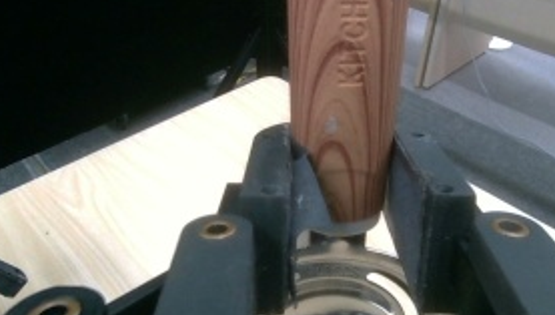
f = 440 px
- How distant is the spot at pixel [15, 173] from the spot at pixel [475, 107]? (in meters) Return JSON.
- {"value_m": 1.95}
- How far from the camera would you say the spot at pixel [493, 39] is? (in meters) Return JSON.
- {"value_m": 2.61}
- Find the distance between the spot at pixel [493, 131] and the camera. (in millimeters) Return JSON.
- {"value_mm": 1958}
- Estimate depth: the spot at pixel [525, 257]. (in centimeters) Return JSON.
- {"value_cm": 6}
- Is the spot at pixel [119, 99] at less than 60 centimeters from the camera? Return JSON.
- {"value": false}
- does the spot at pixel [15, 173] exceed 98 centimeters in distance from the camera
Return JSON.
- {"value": true}
